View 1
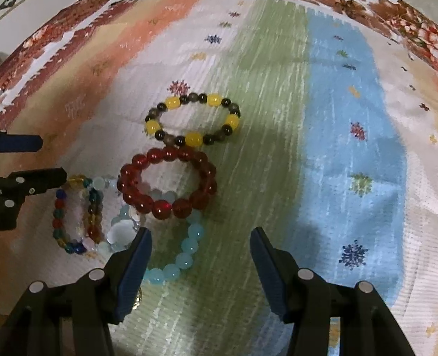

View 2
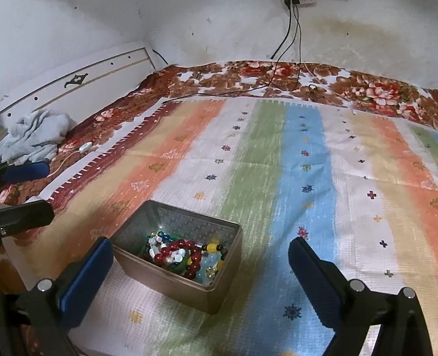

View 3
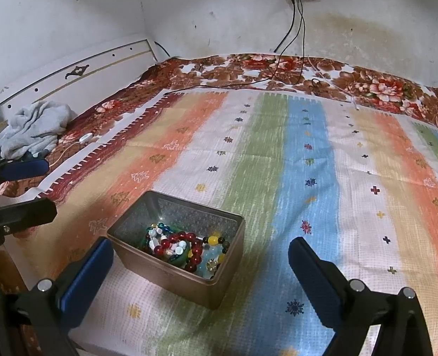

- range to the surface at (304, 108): 63.4 cm.
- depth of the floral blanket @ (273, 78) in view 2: 94.5 cm.
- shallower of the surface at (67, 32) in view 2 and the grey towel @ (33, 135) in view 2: The grey towel @ (33, 135) in view 2.
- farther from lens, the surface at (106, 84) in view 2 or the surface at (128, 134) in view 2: The surface at (106, 84) in view 2.
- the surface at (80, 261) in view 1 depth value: 13.5 cm.
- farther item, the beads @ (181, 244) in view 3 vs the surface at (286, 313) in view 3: The beads @ (181, 244) in view 3.
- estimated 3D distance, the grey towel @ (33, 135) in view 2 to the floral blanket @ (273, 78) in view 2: 103.6 cm.
